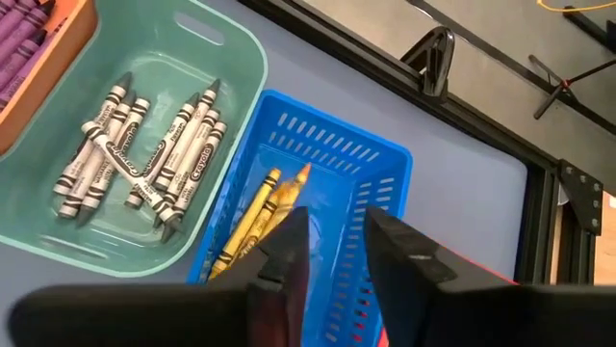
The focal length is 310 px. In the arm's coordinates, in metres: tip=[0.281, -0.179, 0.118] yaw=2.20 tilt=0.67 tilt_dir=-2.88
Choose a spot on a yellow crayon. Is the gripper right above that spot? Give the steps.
Yellow crayon: pixel (287, 199)
Spot straight below the gripper: (273, 240)
Gap right in the image ~ 0.009 m
Gap up in the image ~ 0.031 m
Image right, in the arm's axes = (cos(yaw), sin(yaw)) = (cos(2.20), sin(2.20)) = (-0.589, 0.808)
Image up, in the arm's axes = (-sin(yaw), cos(yaw)) = (-0.808, -0.589)
Move = gap right * image right + gap up * image up = 0.009 * (-0.589, 0.808) + 0.031 * (-0.808, -0.589) = (-0.030, -0.011) m
Target = tip + move = (0.281, -0.179) + (-0.030, -0.011) = (0.251, -0.190) m
Length of the move = sqrt((-0.030)**2 + (-0.011)**2) = 0.032 m
Lined up (within 0.02 m)? 0.032 >= 0.02, so no
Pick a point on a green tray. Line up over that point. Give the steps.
Green tray: pixel (155, 41)
Spot straight below the gripper: (273, 240)
Gap right in the image ~ -0.091 m
Gap up in the image ~ 0.133 m
Image right, in the arm's axes = (cos(yaw), sin(yaw)) = (cos(2.20), sin(2.20)) = (-0.589, 0.808)
Image up, in the arm's axes = (-sin(yaw), cos(yaw)) = (-0.808, -0.589)
Move = gap right * image right + gap up * image up = -0.091 * (-0.589, 0.808) + 0.133 * (-0.808, -0.589) = (-0.054, -0.152) m
Target = tip + move = (0.281, -0.179) + (-0.054, -0.152) = (0.227, -0.331) m
Length of the move = sqrt((-0.054)**2 + (-0.152)**2) = 0.161 m
Lined up before moving (within 0.02 m)? 0.161 >= 0.02, so no
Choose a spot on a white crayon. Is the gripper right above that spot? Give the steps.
White crayon: pixel (133, 201)
Spot straight below the gripper: (273, 240)
Gap right in the image ~ -0.092 m
Gap up in the image ~ 0.023 m
Image right, in the arm's axes = (cos(yaw), sin(yaw)) = (cos(2.20), sin(2.20)) = (-0.589, 0.808)
Image up, in the arm's axes = (-sin(yaw), cos(yaw)) = (-0.808, -0.589)
Move = gap right * image right + gap up * image up = -0.092 * (-0.589, 0.808) + 0.023 * (-0.808, -0.589) = (0.036, -0.088) m
Target = tip + move = (0.281, -0.179) + (0.036, -0.088) = (0.317, -0.267) m
Length of the move = sqrt(0.036**2 + (-0.088)**2) = 0.095 m
Lined up (within 0.02 m)? 0.095 >= 0.02, so no
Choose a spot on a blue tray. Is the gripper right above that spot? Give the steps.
Blue tray: pixel (360, 173)
Spot straight below the gripper: (273, 240)
Gap right in the image ~ 0.067 m
Gap up in the image ~ 0.053 m
Image right, in the arm's axes = (cos(yaw), sin(yaw)) = (cos(2.20), sin(2.20)) = (-0.589, 0.808)
Image up, in the arm's axes = (-sin(yaw), cos(yaw)) = (-0.808, -0.589)
Move = gap right * image right + gap up * image up = 0.067 * (-0.589, 0.808) + 0.053 * (-0.808, -0.589) = (-0.082, 0.023) m
Target = tip + move = (0.281, -0.179) + (-0.082, 0.023) = (0.199, -0.156) m
Length of the move = sqrt((-0.082)**2 + 0.023**2) = 0.085 m
Lined up (within 0.02 m)? 0.085 >= 0.02, so no
